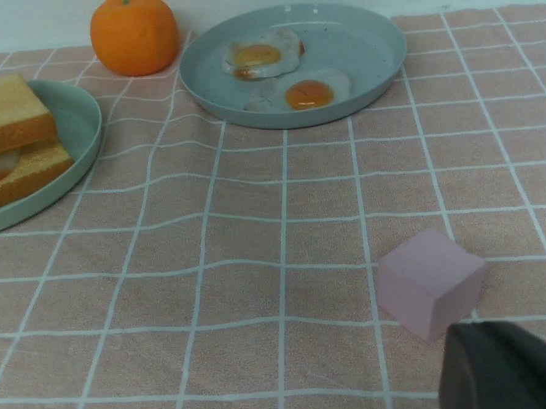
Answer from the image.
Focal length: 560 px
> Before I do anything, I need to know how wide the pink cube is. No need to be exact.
Roughly 2 in.
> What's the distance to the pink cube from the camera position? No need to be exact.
Roughly 10 in.
